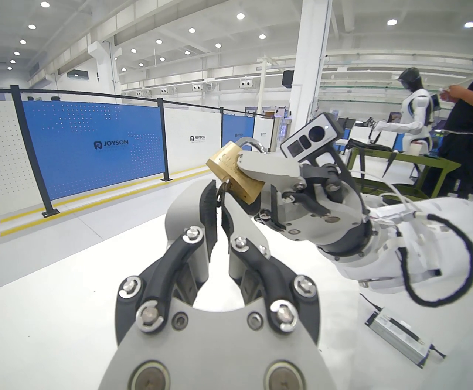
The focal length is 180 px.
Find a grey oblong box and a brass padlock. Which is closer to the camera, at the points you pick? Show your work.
Grey oblong box: pixel (399, 338), depth ≈ 73.6 cm
Brass padlock: pixel (231, 168), depth ≈ 12.7 cm
Depths: 12.7 < 73.6
Closer: brass padlock
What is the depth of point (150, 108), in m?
2.290
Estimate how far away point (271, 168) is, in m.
0.128
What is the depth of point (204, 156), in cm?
351.1
